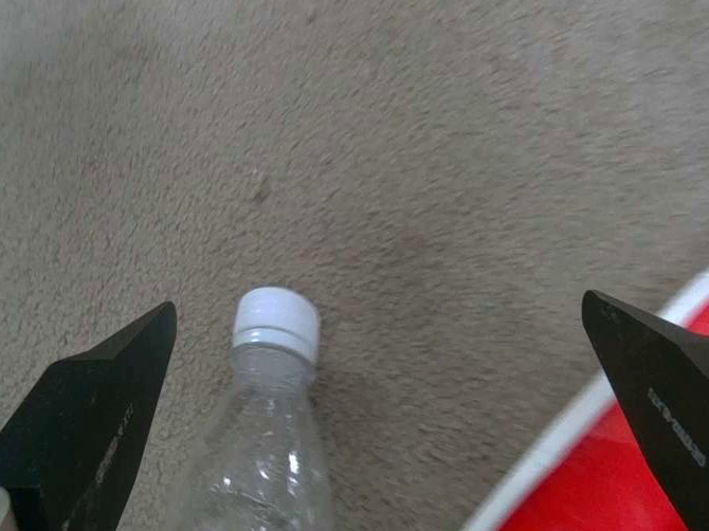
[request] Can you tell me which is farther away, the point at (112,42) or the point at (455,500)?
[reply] It's the point at (112,42).
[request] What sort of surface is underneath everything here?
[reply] A greyish-beige carpet
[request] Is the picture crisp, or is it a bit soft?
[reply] It's a bit soft and grainy, with little fine detail.
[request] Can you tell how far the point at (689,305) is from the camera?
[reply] 203 millimetres, roughly.
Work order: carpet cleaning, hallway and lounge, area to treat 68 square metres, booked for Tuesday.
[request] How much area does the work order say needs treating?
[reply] 68 square metres
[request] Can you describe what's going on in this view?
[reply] Two dark gripper fingers reach in from the left and right over a greyish-beige carpet. Between them is a clear plastic bottle with a white cap, partly cut off by the bottom edge. A glossy red item with a white border shows in the lower right corner.
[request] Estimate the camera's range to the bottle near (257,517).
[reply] It's roughly 199 millimetres from the lens.
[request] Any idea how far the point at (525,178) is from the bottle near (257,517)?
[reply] Approximately 166 millimetres.
